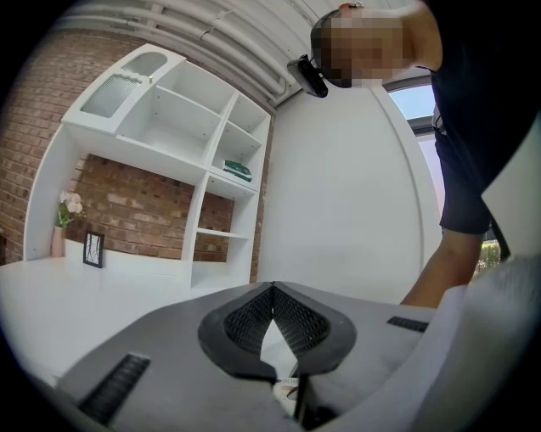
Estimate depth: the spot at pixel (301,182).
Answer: 92.3 cm
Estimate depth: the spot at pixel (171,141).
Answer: 59.3 cm
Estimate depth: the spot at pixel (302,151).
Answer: 97.5 cm
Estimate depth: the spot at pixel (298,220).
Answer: 87.2 cm
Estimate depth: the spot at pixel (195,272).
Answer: 62.7 cm
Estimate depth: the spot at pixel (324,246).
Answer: 70.5 cm
